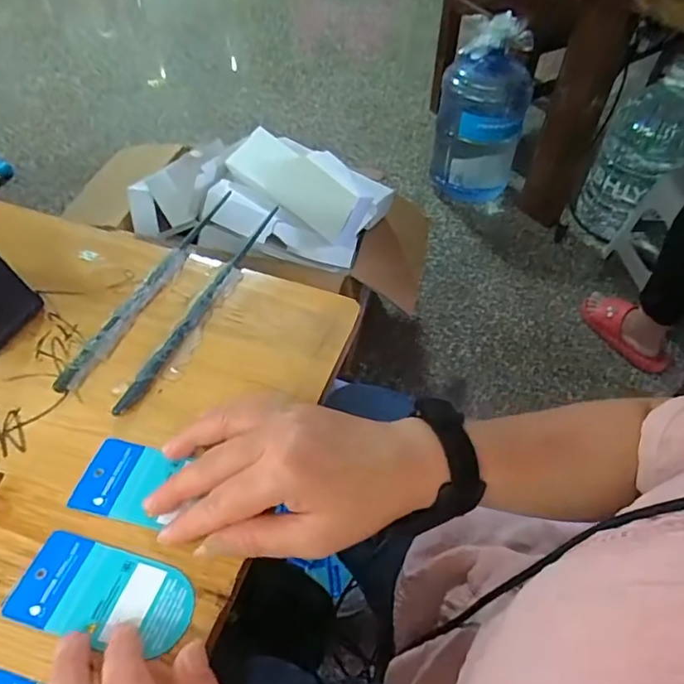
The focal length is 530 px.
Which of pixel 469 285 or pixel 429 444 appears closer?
pixel 429 444

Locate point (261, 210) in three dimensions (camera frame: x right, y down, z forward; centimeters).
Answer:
(-14.2, -23.7, 98.5)

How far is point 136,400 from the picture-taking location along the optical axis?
36.9 centimetres

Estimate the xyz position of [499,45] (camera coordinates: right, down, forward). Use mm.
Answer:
(441, -821, 1467)

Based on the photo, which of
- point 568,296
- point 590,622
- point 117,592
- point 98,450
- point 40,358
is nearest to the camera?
point 590,622

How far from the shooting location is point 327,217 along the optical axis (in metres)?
0.944

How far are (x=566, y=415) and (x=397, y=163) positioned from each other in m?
1.675

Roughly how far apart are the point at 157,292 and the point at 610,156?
4.804 ft

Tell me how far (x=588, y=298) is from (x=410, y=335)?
52.3 cm

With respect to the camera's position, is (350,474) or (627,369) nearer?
(350,474)

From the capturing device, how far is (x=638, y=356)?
4.294ft

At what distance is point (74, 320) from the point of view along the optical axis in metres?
0.418

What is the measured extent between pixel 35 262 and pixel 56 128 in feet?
6.208

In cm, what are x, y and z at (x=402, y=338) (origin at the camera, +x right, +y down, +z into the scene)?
(15.6, -1.0, 132.8)

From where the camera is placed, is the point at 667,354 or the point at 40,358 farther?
the point at 667,354

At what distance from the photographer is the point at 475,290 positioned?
57.93 inches

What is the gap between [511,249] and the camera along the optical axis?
1.581m

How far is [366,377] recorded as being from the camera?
1.276 metres

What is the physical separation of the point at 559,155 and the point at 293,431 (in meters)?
1.501

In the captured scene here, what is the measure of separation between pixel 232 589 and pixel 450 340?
1120 millimetres

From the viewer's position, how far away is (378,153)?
1942mm

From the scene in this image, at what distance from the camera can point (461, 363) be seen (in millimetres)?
1307

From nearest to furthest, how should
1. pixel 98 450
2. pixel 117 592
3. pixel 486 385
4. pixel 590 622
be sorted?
pixel 590 622, pixel 117 592, pixel 98 450, pixel 486 385
